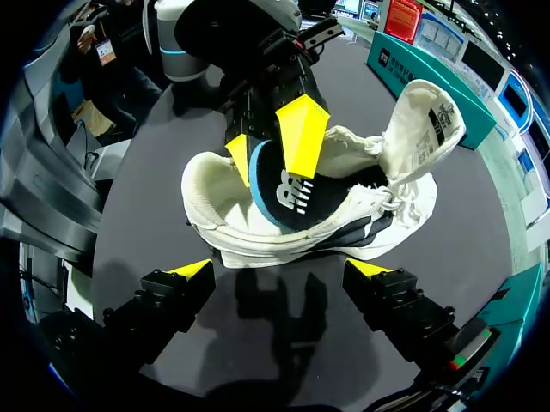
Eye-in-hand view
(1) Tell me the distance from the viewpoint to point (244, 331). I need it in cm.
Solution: 15.2 centimeters
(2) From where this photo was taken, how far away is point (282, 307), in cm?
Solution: 16.6 centimeters
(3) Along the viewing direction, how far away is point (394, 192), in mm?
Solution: 120 millimeters
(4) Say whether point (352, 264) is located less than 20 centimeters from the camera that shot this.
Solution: Yes
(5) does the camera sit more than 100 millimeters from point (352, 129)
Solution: Yes
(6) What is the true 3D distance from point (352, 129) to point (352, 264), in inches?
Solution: 10.1 inches
